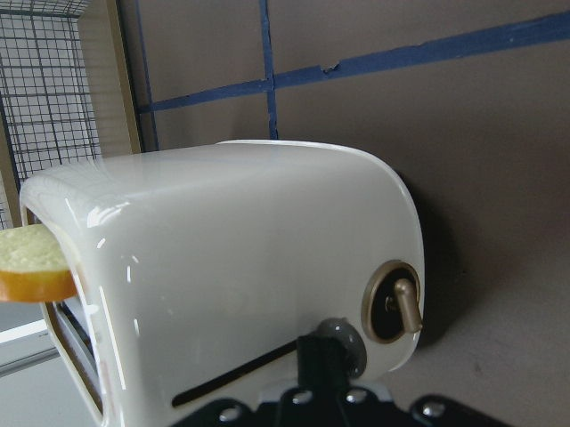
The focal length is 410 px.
Query: What's the distance to the spot at pixel column 342, row 41 from the camera position, in mm?
Result: Maybe 242 mm.
Query: The spot at pixel column 151, row 298 to the little lever at column 340, row 342, how far, in mm?
Result: About 70 mm apart.
Query: Not the pixel distance, the real one: how far is the spot at pixel column 246, row 106 from the spot at pixel column 291, row 163, in mm?
Result: Just about 149 mm.
Query: How far back from the lens is the little lever at column 340, row 342, in mm?
Result: Looks like 154 mm.
Query: Please tell me whether the spot at pixel column 240, row 28 or the spot at pixel column 151, row 298 is farther from the camera.
Result: The spot at pixel column 240, row 28 is the more distant one.
Query: farther from camera: the spot at pixel column 267, row 42 or the spot at pixel column 291, row 163?
Result: The spot at pixel column 267, row 42 is the more distant one.
Query: Give the depth of the spot at pixel column 419, row 130 relative to the camera. In mm, please.
Result: 214 mm or so.
Query: please estimate depth for the spot at pixel column 246, row 106
In mm, please.
Result: It's about 334 mm away.
